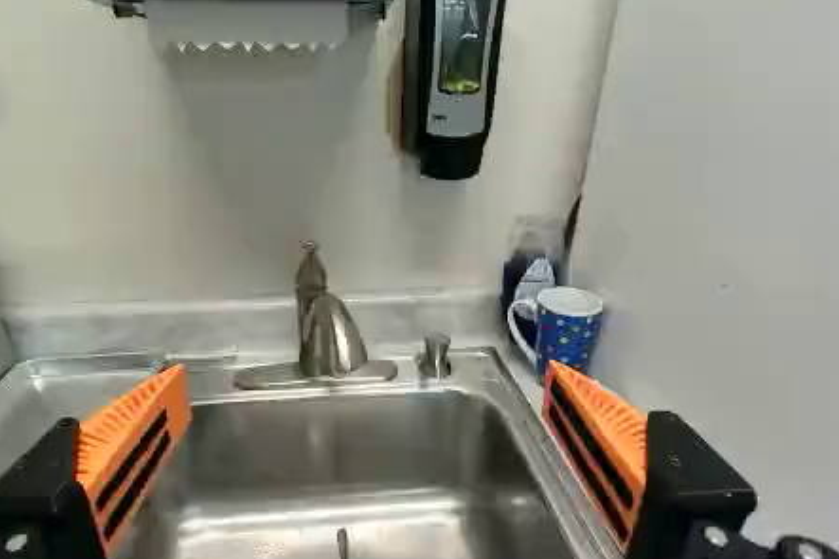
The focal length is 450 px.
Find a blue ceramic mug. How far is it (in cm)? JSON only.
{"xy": [565, 311], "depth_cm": 63.7}
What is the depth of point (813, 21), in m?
0.347
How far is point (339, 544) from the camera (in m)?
0.690
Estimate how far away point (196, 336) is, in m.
0.776
